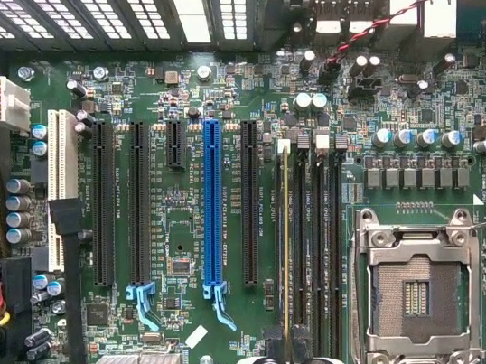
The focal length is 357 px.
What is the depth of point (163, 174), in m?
0.20
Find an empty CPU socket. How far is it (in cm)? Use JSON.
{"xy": [416, 297], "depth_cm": 20.5}
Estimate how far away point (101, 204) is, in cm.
19.8
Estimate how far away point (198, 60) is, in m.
0.20
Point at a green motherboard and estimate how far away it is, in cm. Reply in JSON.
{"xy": [178, 220], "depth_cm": 20.4}
